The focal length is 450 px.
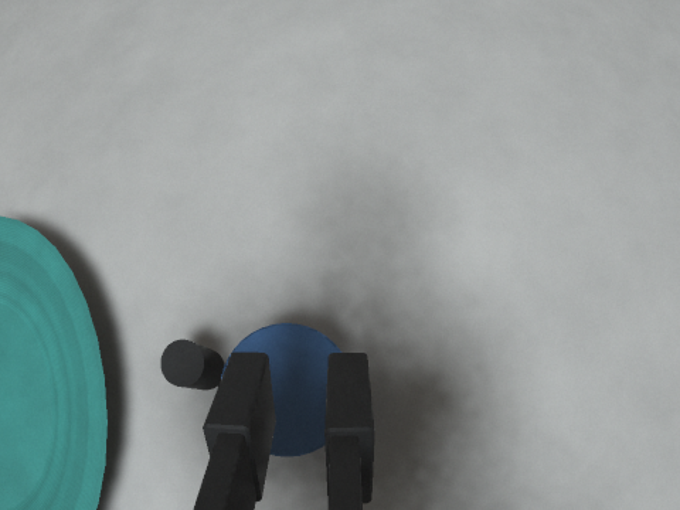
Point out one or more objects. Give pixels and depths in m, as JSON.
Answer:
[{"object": "cylinder", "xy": [295, 383], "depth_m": 0.155}, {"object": "cap", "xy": [191, 366], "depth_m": 0.168}]

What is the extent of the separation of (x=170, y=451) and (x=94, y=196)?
147 millimetres

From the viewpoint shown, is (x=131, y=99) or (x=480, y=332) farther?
(x=131, y=99)

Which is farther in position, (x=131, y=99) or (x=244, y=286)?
(x=131, y=99)

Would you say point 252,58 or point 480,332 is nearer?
point 480,332

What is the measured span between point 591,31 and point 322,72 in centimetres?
19.2

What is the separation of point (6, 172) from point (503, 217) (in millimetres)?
311

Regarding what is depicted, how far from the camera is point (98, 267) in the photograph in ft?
0.708

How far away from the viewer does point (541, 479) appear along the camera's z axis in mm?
170

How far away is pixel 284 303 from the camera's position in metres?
0.204

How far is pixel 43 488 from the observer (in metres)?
0.172

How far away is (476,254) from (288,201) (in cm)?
9.5

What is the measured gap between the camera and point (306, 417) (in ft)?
0.495

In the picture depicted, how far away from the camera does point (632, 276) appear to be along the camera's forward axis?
0.645ft

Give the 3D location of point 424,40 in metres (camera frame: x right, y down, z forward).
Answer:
(0.052, -0.132, 0.252)

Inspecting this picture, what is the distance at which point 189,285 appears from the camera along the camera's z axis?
0.687 ft

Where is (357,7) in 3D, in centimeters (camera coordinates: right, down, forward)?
(1.1, -16.2, 26.5)

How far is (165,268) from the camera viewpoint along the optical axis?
0.213 m
